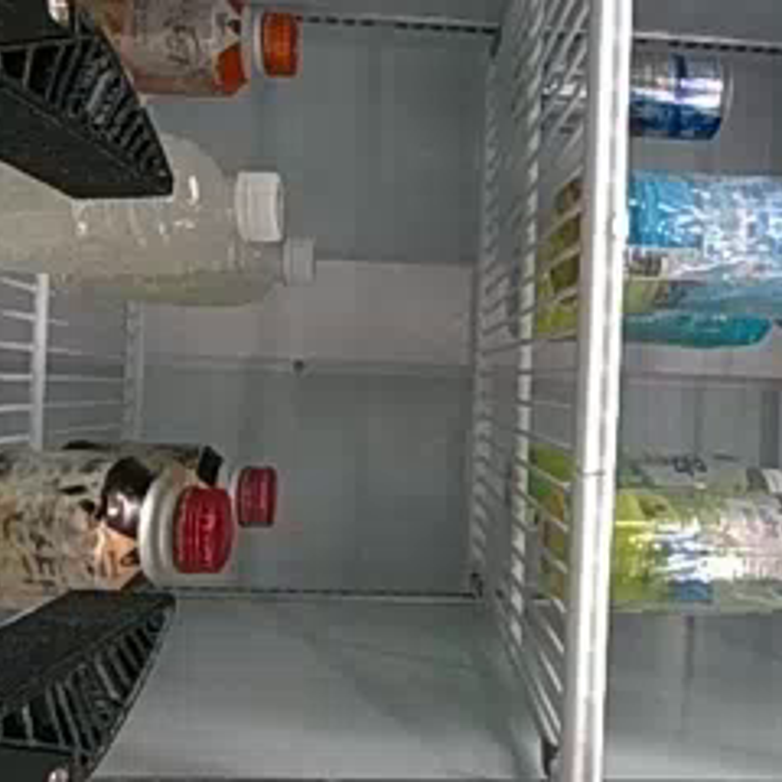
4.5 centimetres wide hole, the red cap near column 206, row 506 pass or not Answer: Yep.
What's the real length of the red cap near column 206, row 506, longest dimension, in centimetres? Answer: 3 centimetres.
